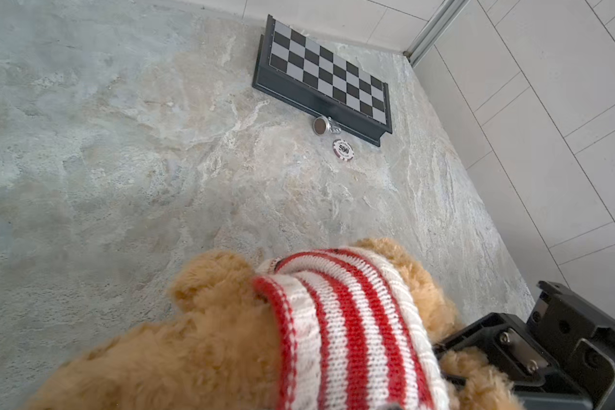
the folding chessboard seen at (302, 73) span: 0.249 metres
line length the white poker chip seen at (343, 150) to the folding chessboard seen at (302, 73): 0.132 metres
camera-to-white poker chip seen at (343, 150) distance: 0.554 metres
